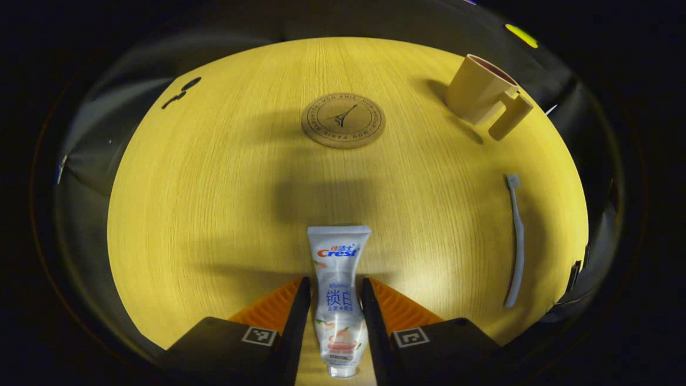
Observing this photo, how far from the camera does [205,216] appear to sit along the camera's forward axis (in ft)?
0.485

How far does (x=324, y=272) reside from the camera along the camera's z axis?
0.123m

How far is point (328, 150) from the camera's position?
0.577 feet

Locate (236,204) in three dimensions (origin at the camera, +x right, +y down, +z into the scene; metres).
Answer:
(-0.098, 0.011, 0.154)

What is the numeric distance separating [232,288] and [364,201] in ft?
0.487

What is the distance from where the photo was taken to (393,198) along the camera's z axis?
0.525 feet

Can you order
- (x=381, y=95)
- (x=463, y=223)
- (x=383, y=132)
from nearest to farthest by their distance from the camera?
(x=463, y=223) → (x=383, y=132) → (x=381, y=95)

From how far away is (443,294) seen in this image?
129 mm

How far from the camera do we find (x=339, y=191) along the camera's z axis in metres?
0.161

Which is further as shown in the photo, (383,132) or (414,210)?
(383,132)

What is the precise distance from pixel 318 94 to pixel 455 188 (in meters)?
0.200

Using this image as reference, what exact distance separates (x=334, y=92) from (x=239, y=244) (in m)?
0.224

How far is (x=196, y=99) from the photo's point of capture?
214 millimetres

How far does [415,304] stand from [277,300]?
9.1cm

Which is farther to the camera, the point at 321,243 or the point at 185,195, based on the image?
the point at 185,195

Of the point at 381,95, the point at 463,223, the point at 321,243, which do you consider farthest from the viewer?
the point at 381,95

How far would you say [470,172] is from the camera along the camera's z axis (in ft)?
0.558

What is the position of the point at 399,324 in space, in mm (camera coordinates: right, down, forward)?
(32, 81, 76)

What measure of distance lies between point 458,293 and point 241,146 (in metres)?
0.277

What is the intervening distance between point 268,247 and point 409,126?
0.200 m

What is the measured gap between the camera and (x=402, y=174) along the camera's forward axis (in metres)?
0.169

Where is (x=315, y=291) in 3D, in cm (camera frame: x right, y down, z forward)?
(-2.2, 9.0, 13.2)

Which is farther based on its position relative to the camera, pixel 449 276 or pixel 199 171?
pixel 199 171
